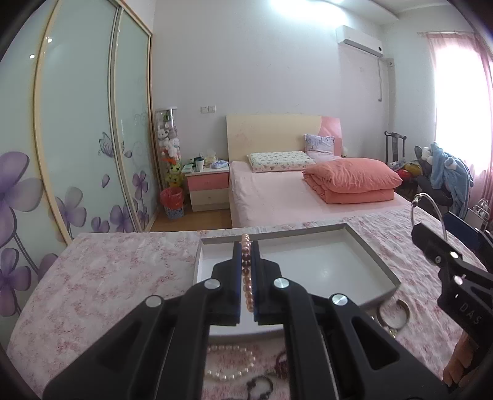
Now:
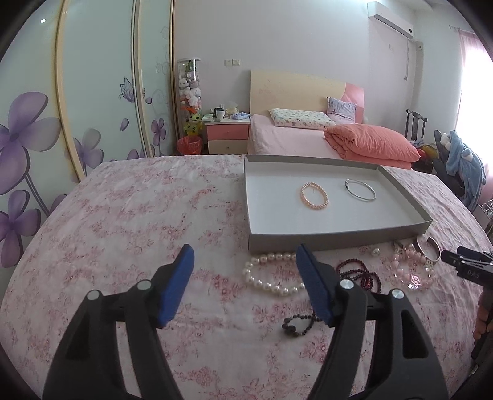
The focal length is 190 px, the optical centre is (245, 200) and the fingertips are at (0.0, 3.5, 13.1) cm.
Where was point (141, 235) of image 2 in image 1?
[112, 319]
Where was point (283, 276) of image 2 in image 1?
[225, 364]
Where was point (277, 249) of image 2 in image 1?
[218, 342]
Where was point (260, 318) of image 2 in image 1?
[203, 396]
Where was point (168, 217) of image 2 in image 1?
[133, 303]
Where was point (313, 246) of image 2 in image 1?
[257, 338]
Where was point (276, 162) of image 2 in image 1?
[231, 242]
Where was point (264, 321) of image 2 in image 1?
[206, 398]
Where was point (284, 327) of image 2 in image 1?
out of view
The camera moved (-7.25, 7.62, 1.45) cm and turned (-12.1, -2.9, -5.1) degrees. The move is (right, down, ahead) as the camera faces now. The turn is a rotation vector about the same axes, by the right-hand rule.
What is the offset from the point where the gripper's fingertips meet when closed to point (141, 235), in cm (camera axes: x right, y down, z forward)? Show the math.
Match in image 1: (112, 319)
Lens distortion: too large to triangulate
Estimated depth: about 22.9 cm
Right of the camera: about -14.2 cm
Down from the camera: about 4.8 cm
From the fingertips = (right, down, depth) - fingertips = (-14.2, 4.8, 22.9) - (0.0, 3.5, 13.1) = (-14.2, 1.3, 9.8) cm
Between the fingers? no
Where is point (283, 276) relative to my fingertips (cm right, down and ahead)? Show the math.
Match in image 1: (225, 364)
Lens distortion: too large to triangulate
Estimated depth: about 19.0 cm
Right of the camera: about 4.1 cm
Down from the camera: about 8.2 cm
From the fingertips = (right, down, depth) - fingertips = (4.1, 8.2, 19.0) - (0.0, 3.5, 13.1) = (4.1, 4.7, 5.9) cm
Between the fingers? no
